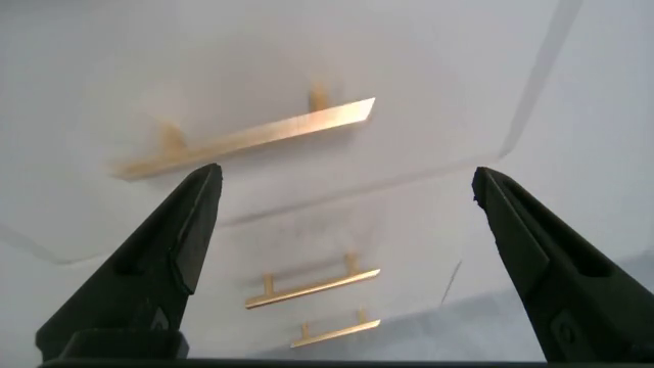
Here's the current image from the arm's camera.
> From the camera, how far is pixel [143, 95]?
Approx. 20.7 cm.
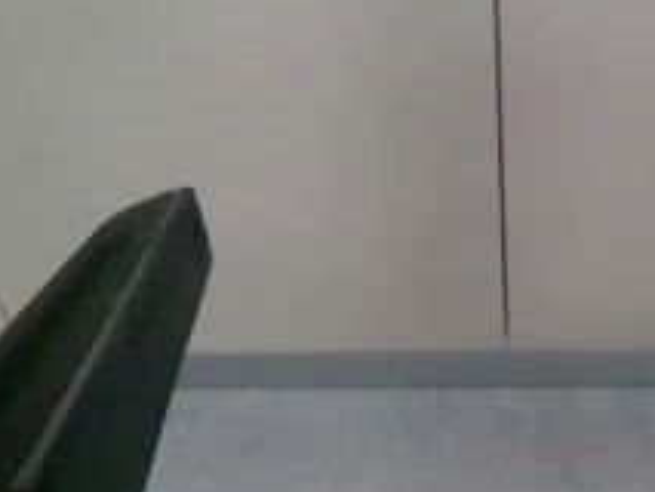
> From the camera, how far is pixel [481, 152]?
Approx. 70.0 cm.
